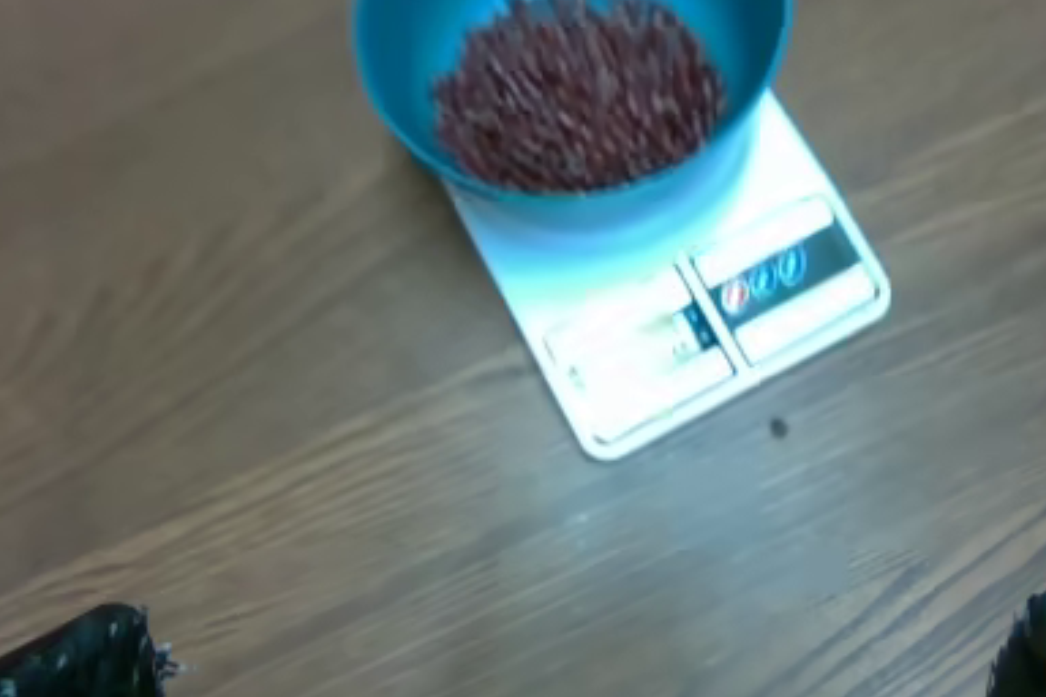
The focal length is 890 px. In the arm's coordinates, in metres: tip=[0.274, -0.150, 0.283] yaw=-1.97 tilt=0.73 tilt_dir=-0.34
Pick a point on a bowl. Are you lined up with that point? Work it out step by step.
Bowl: pixel (396, 42)
Where the gripper would land if it went straight down: (622, 612)
Offset right in the picture ≈ -0.092 m
Offset up in the picture ≈ 0.228 m
Picture right, in the arm's axes = (cos(yaw), sin(yaw)) = (cos(-1.97), sin(-1.97)) = (-0.389, -0.921)
Picture up, in the arm's axes = (-sin(yaw), cos(yaw)) = (0.921, -0.389)
Move = offset right × picture right + offset up × picture up = -0.092 × (-0.389, -0.921) + 0.228 × (0.921, -0.389) = (0.246, -0.004) m
New position = tip + move = (0.274, -0.150) + (0.246, -0.004) = (0.520, -0.154) m
Distance to move = √(0.246² + (-0.004)²) = 0.246 m
Lined up (within 0.02 m)? 0.246 ≥ 0.02, so no
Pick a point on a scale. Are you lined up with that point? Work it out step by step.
Scale: pixel (666, 358)
Where the gripper would land if it went straight down: (622, 612)
Offset right in the picture ≈ 0.019 m
Offset up in the picture ≈ 0.107 m
Picture right, in the arm's axes = (cos(yaw), sin(yaw)) = (cos(-1.97), sin(-1.97)) = (-0.389, -0.921)
Picture up, in the arm's axes = (-sin(yaw), cos(yaw)) = (0.921, -0.389)
Move = offset right × picture right + offset up × picture up = 0.019 × (-0.389, -0.921) + 0.107 × (0.921, -0.389) = (0.091, -0.059) m
New position = tip + move = (0.274, -0.150) + (0.091, -0.059) = (0.365, -0.209) m
Distance to move = √(0.091² + (-0.059)²) = 0.108 m
Lined up (within 0.02 m)? 0.108 ≥ 0.02, so no
